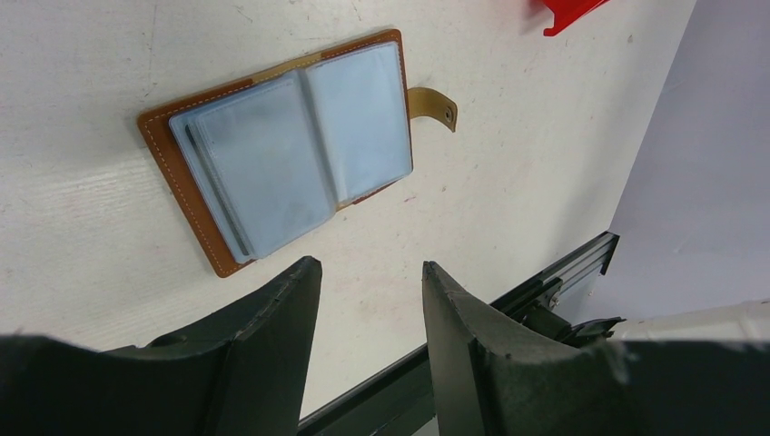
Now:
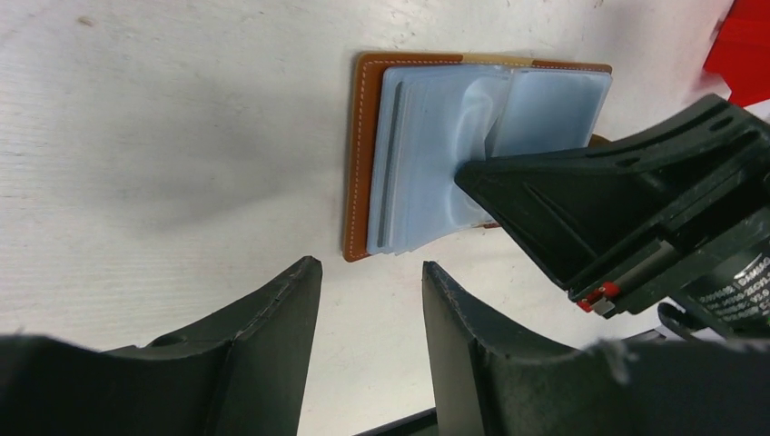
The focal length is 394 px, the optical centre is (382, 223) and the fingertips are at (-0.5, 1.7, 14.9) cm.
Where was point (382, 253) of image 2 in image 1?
[253, 261]
